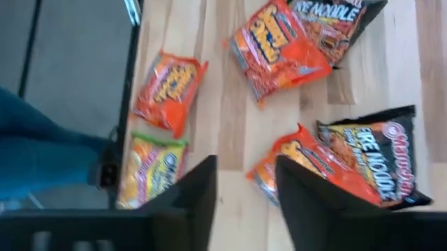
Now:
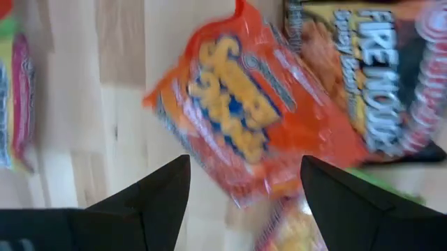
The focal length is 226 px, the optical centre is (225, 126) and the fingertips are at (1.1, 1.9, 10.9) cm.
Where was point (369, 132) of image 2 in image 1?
[377, 185]
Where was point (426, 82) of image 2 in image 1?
[396, 157]
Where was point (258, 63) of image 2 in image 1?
[311, 152]
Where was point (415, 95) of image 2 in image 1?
[395, 163]
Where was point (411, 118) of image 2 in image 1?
[397, 175]
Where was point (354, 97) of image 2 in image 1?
[363, 166]
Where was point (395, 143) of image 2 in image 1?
[394, 191]
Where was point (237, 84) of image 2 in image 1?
[302, 162]
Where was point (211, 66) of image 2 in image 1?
[288, 154]
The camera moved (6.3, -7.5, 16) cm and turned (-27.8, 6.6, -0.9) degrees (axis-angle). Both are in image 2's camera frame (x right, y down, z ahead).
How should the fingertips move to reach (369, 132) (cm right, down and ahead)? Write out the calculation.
In image 1: (377, 185)
Lens distortion: small
With the camera's turn undone = (377, 185) rotated by (27.8, -6.6, 0.9) degrees = (341, 75)
Shift in y = 75 - 132 = -57 px
Pixels from centre = 75 - 126 = -51 px
Depth = (focal length * move down - pixels from centre * move ahead) / shift = (226 * (-7.5) - (-51) * 16) / (-57) = (-1695 - (-816)) / (-57) = -879 / (-57) = 15.4 cm
Right of the camera: about 9.9 cm
Down from the camera: about 0.5 cm
Offset = (right, down, depth) - fingertips = (9.9, 0.5, 15.4) - (1.1, 1.9, 10.9) = (8.8, -1.4, 4.5) cm
Between the fingers? no
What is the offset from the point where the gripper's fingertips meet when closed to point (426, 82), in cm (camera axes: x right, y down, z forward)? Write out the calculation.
In image 1: (396, 157)
Lens distortion: small
With the camera's turn undone = (396, 157) rotated by (27.8, -6.6, 0.9) degrees = (365, 48)
Shift in x = 365 - 426 = -61 px
Pixels from centre = 365 - 225 = 140 px
Depth = (focal length * move right - pixels from centre * move ahead) / shift = (226 * 6.3 - 140 * 16) / (-61) = (1423.8 - 2240) / (-61) = -816.2 / (-61) = 13.4 cm
Right of the camera: about 12.1 cm
Down from the camera: about -2.6 cm
Offset = (right, down, depth) - fingertips = (12.1, -2.6, 13.4) - (1.1, 1.9, 10.9) = (11.0, -4.5, 2.5) cm
Between the fingers? no
